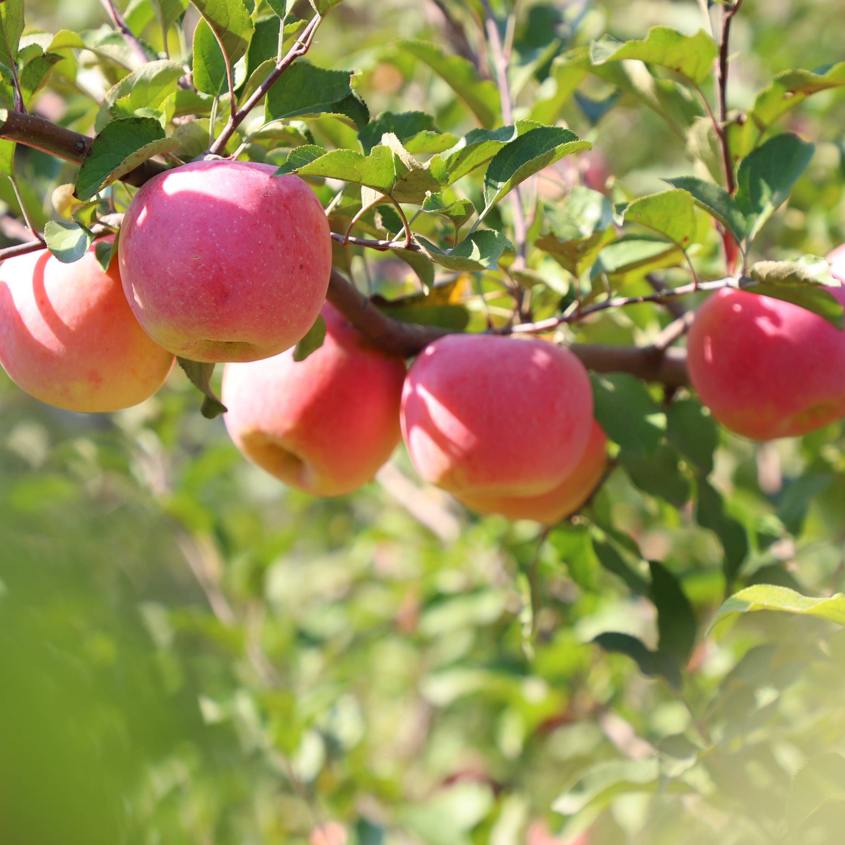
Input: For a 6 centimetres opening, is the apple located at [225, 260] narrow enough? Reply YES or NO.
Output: NO
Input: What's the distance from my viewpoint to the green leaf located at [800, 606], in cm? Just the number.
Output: 41.6
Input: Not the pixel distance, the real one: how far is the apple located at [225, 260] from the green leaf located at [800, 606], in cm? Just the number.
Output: 25.7
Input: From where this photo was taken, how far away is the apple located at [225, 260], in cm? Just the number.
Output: 41.0
